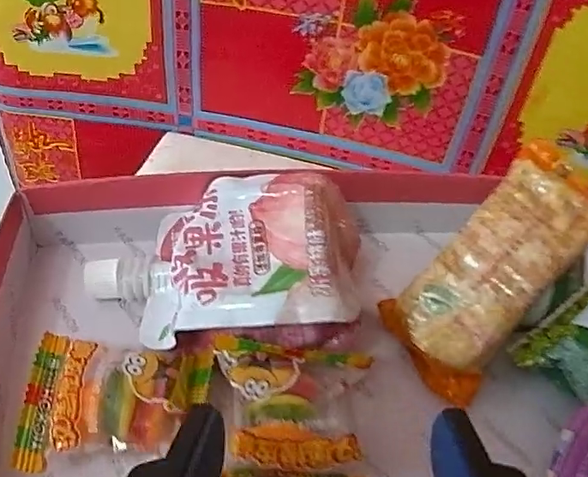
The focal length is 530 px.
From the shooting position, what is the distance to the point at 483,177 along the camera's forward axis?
0.228 m

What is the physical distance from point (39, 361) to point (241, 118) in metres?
0.162

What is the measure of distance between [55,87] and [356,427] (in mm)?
245

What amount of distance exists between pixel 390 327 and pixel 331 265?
1.67 inches

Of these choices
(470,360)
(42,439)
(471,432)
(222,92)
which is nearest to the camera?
(471,432)

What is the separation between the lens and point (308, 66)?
0.236 metres

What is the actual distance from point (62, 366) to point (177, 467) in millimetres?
84

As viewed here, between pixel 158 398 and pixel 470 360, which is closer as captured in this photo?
pixel 158 398

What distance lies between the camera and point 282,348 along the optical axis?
6.48 inches

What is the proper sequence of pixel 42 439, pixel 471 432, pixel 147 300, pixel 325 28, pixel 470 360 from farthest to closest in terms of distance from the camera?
pixel 325 28 → pixel 147 300 → pixel 470 360 → pixel 42 439 → pixel 471 432

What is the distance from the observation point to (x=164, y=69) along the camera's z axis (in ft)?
0.832

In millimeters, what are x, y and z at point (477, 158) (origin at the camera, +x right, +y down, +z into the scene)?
(91, -41, 248)

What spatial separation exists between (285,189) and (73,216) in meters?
0.089

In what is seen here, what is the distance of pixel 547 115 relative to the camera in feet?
0.724

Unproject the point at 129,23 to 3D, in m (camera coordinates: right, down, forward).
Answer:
(-0.082, -0.108, 0.237)

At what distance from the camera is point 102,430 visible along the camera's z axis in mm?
139

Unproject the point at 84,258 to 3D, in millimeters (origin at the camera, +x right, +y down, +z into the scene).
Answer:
(-88, 7, 208)

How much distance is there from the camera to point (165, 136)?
277 millimetres

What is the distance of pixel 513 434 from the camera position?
17.3 cm

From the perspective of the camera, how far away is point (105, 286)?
7.34 inches

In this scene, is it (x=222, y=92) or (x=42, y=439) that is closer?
(x=42, y=439)

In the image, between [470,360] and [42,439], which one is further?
[470,360]

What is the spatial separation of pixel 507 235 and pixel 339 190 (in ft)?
0.218
